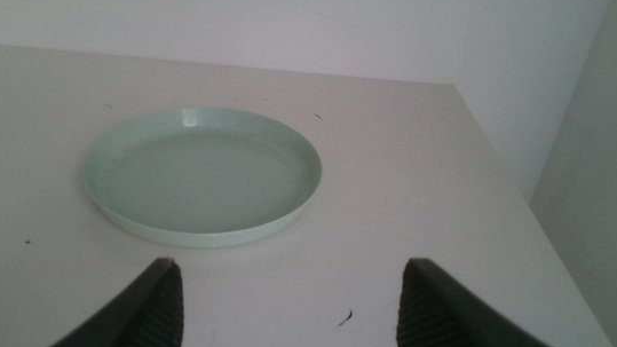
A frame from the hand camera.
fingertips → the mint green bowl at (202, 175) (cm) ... 31
